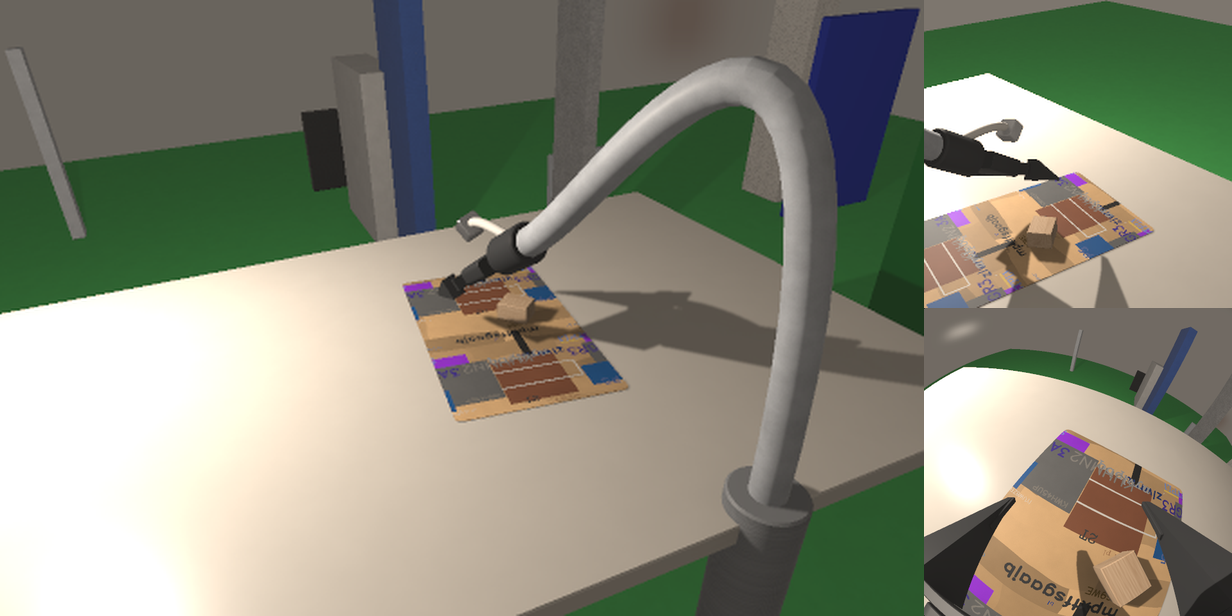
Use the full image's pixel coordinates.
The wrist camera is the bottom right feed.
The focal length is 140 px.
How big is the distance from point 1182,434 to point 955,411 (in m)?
0.634

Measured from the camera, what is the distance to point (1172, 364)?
39.77 inches

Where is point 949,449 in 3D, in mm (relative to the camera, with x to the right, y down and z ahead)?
(-232, -22, 178)

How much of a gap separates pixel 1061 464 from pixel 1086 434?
84 mm

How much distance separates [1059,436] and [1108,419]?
0.126 meters

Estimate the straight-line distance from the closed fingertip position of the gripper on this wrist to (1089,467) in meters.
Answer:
0.114

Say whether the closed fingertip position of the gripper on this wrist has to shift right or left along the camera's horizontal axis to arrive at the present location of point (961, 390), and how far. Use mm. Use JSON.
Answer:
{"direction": "left", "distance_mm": 365}

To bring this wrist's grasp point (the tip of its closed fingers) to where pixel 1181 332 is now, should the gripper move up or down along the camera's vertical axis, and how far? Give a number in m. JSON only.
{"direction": "up", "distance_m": 1.568}

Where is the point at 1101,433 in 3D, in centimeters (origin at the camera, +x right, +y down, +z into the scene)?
(4.4, -5.3, 26.3)

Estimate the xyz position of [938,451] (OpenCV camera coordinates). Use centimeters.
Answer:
(-26.0, -1.9, 17.0)

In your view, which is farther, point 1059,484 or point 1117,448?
point 1117,448

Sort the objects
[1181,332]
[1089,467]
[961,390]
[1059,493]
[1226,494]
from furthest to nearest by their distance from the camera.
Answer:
[1181,332] → [961,390] → [1226,494] → [1089,467] → [1059,493]

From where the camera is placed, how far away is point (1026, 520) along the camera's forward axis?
14.7 centimetres

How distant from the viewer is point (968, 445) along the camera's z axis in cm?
19.2

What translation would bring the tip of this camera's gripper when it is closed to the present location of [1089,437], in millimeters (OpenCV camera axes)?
(22, -74, 151)

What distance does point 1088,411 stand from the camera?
0.304 m

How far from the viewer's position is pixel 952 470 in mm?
159

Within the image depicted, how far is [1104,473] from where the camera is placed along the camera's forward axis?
207 mm

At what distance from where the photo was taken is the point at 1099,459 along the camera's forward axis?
22.2 cm

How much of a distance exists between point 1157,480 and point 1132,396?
2551 mm

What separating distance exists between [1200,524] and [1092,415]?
32.2 centimetres

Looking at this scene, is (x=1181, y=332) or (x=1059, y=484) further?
(x=1181, y=332)

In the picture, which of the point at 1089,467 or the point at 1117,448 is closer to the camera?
the point at 1089,467

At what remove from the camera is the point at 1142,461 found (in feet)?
0.786

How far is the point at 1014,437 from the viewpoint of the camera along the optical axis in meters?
0.219

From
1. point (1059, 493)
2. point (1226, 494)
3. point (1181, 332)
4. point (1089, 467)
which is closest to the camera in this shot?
point (1059, 493)

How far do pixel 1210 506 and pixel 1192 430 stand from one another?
139.5 centimetres
